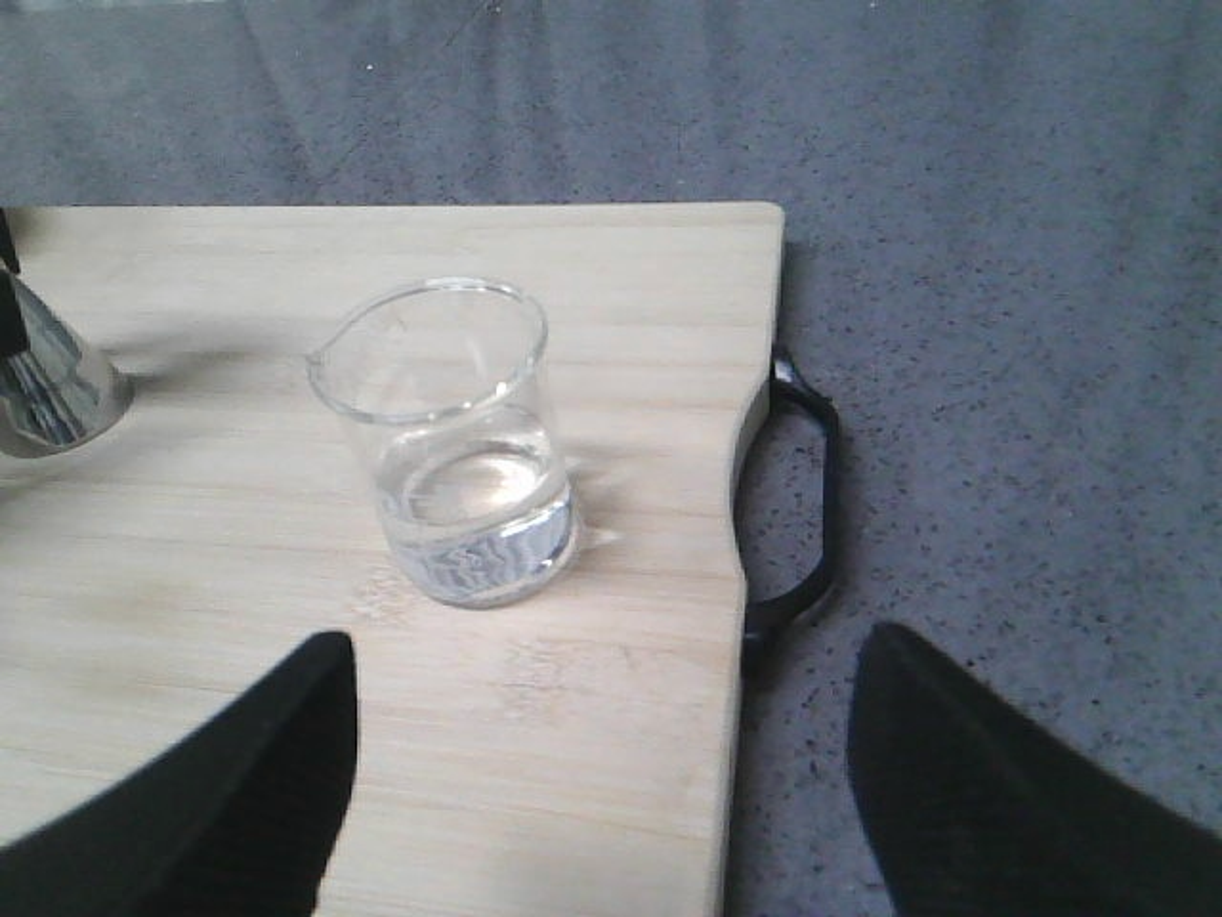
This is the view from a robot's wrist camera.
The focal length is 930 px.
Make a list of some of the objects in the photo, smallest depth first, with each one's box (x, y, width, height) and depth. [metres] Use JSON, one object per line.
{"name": "light wooden board", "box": [0, 203, 783, 714], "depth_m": 0.185}
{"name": "shiny metal cup", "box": [0, 275, 132, 183], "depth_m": 0.271}

